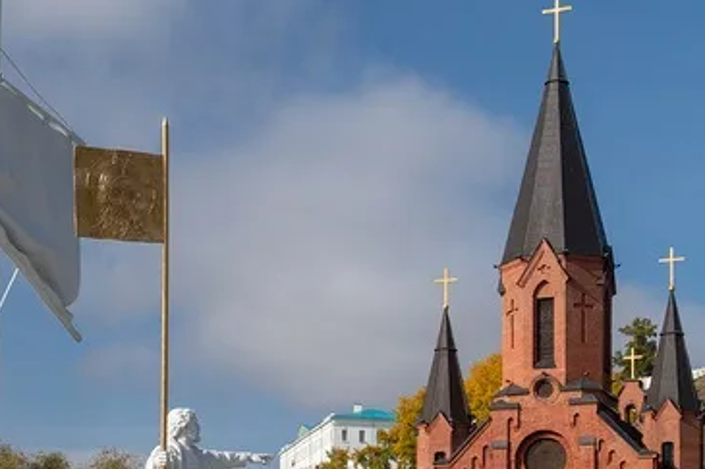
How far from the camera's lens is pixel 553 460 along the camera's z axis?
58.2 m

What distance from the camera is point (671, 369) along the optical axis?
200 feet

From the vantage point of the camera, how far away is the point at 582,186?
61666mm

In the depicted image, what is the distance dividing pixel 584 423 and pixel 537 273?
19.1 ft

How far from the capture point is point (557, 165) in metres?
61.5

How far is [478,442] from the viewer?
59.0 metres

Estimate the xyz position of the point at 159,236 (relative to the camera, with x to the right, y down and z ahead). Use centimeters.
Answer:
(-195, 2, 1733)

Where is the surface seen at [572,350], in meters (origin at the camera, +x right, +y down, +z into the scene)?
(7.72, 4.05, 59.21)

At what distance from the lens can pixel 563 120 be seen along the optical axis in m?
62.4

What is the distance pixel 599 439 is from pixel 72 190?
1657 inches

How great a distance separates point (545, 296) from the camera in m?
60.0

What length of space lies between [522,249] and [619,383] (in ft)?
47.5

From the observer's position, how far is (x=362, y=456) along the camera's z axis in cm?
7397

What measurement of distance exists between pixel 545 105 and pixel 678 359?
10571 mm

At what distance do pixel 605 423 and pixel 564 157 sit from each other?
403 inches

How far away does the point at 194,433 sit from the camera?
1728 cm

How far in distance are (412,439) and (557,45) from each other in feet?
59.9

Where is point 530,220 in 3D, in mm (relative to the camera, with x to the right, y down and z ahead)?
(6416, -487, 61335)
